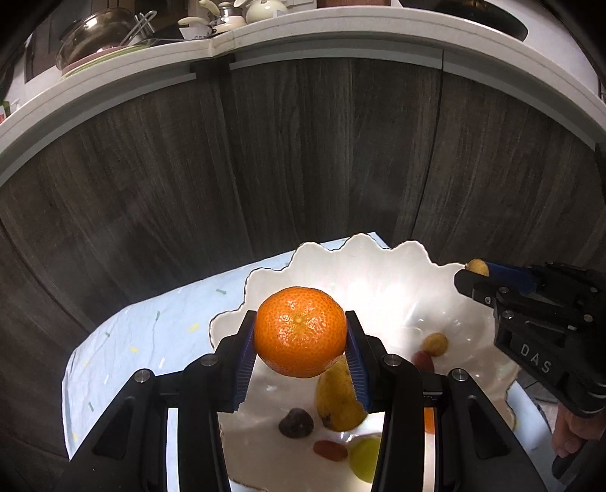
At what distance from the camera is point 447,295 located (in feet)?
0.714

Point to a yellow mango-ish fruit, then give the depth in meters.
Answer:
[337,397], 0.160 meters

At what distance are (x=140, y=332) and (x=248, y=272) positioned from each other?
177 millimetres

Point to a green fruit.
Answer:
(363, 457)

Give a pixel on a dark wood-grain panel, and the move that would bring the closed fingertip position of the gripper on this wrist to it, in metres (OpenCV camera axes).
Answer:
[303,158], offset (0.007, -0.201, 0.237)

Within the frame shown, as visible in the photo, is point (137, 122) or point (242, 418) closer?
point (242, 418)

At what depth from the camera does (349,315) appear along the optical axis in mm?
113

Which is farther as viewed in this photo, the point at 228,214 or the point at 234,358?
the point at 228,214

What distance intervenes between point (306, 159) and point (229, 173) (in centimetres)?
19.8

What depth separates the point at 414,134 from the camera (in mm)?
247

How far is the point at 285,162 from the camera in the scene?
39.5 cm

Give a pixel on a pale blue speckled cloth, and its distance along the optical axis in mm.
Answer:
(143, 341), 235 mm

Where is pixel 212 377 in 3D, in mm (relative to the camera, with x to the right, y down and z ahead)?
(-30, 41, 68)

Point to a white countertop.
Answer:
(113, 82)

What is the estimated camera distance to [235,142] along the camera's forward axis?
1.380 ft

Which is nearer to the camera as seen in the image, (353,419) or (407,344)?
(353,419)

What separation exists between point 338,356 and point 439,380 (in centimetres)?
4.8

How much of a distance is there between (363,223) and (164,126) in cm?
38.4

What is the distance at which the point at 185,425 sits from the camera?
0.045m

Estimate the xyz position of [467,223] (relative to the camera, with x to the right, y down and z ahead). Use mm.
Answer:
(250, -51, 279)

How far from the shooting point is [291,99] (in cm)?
30.2

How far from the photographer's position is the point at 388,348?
0.220m

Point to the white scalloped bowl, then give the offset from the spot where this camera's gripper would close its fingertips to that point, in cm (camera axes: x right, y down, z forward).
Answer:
(379, 272), offset (9.1, -1.7, 12.2)
